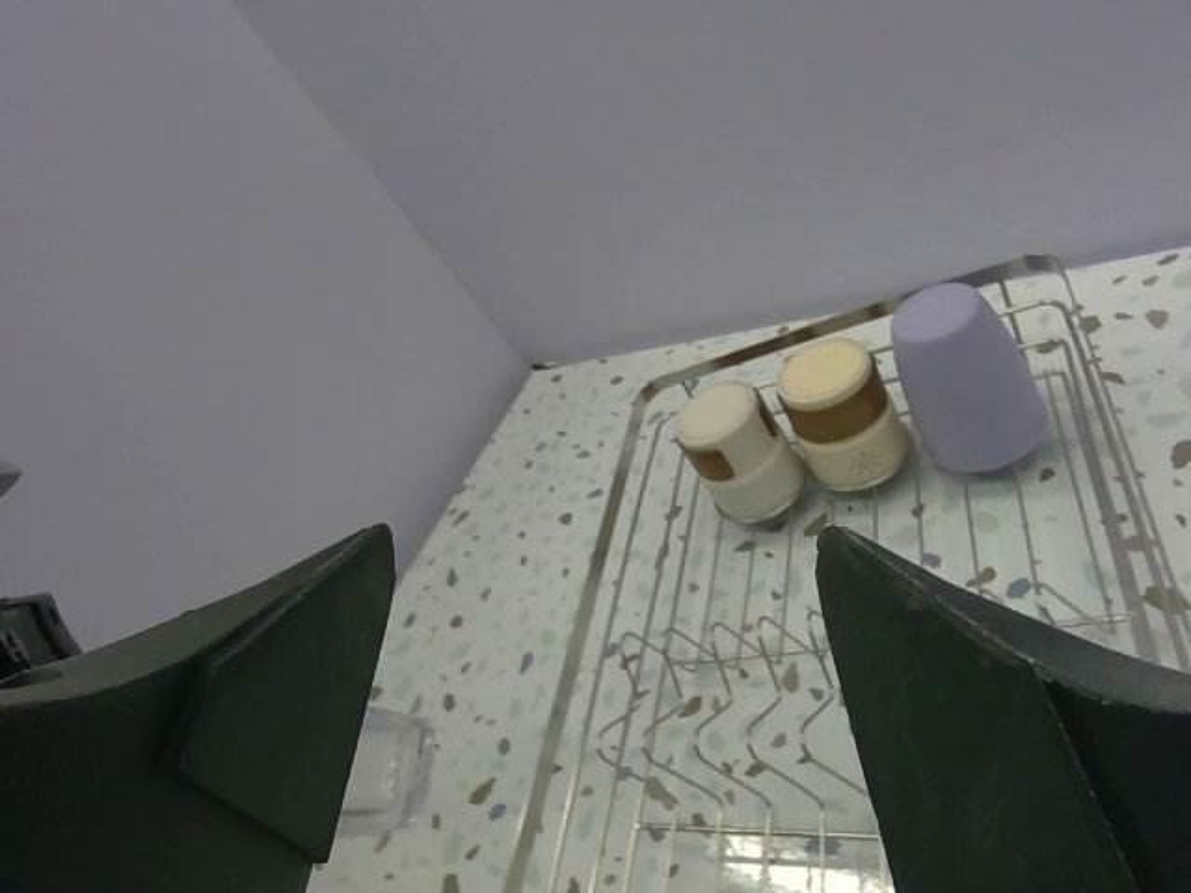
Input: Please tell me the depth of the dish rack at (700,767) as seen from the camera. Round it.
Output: 47 centimetres.
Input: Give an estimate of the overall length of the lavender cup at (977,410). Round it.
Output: 12 centimetres.
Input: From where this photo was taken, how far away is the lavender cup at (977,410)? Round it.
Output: 44 centimetres.
